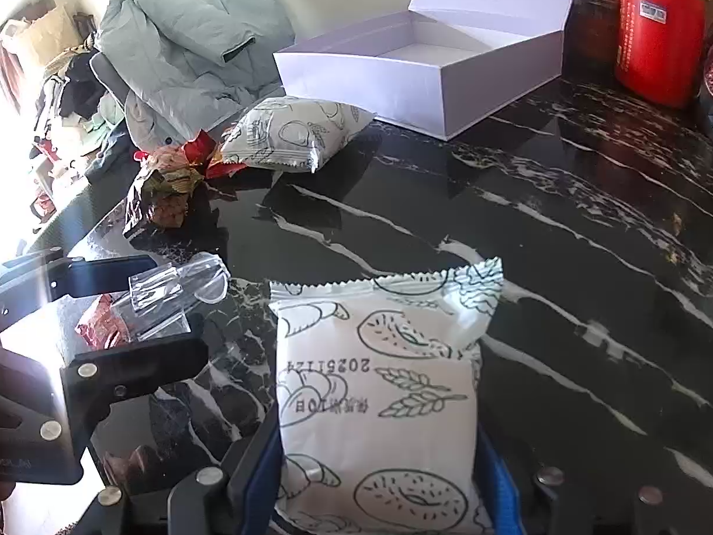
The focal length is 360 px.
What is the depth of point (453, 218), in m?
0.19
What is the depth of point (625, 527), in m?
0.06
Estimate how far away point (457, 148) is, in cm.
23.3
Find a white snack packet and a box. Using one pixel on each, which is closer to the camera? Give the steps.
White snack packet: pixel (376, 378), depth: about 9.5 cm
Box: pixel (477, 37), depth: about 33.9 cm
Depths: 9.5 < 33.9
Closer: white snack packet
